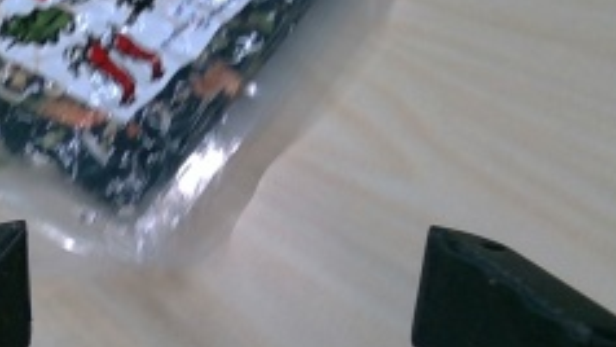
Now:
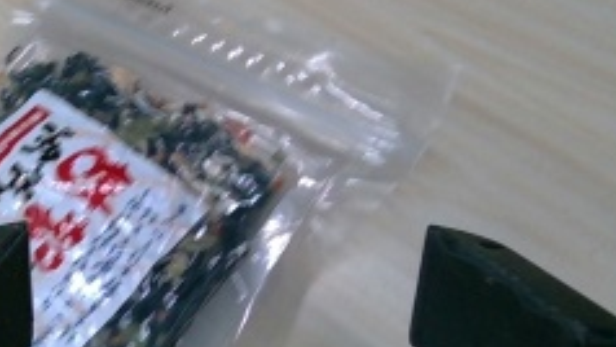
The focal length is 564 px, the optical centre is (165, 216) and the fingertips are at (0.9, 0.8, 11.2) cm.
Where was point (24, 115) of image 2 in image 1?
out of view
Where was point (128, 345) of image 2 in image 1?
[258, 25]
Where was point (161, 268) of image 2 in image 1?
out of view
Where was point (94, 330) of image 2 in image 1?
[226, 19]
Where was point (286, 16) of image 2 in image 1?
out of view
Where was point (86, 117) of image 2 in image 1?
out of view
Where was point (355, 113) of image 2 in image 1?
out of view
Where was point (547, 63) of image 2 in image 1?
out of view
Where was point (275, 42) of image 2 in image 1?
out of view
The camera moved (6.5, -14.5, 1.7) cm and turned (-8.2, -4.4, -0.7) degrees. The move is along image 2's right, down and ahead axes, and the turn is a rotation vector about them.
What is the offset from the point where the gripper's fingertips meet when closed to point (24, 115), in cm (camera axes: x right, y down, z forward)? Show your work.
Same point in image 1: out of view, so can't triangulate
Depth by eye: about 23.4 cm
Right of the camera = (x - centre x) * depth / focal length = (24 - 165) * 23.4 / 564 = -5.8 cm
Down from the camera = (y - centre y) * depth / focal length = (115 - 216) * 23.4 / 564 = -4.2 cm
Offset = (right, down, depth) - fingertips = (-5.8, -4.2, 23.4) - (0.9, 0.8, 11.2) = (-6.7, -5.0, 12.2) cm
Would the fingertips close on that exact spot? no
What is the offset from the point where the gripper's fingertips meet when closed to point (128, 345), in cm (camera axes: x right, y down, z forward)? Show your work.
Same point in image 1: (258, 25)
Lens distortion: small
Corrected for the turn = (258, 25) rotated by (8.2, 4.4, 0.7) degrees = (314, -73)
Disparity in y = -73 - 345 = -418 px
Pixels from centre = -73 - 216 = -289 px
Depth = (focal length * move down - pixels from centre * move ahead) / disparity = (564 * (-14.5) - (-289) * 1.7) / (-418) = (-8178 - (-491.3)) / (-418) = -7686.7 / (-418) = 18.4 cm
Right of the camera = (x - centre x) * depth / focal length = (128 - 165) * 18.4 / 564 = -1.2 cm
Down from the camera = (y - centre y) * depth / focal length = (345 - 216) * 18.4 / 564 = 4.2 cm
Offset = (right, down, depth) - fingertips = (-1.2, 4.2, 18.4) - (0.9, 0.8, 11.2) = (-2.1, 3.4, 7.2) cm
Would the fingertips close on that exact spot? no
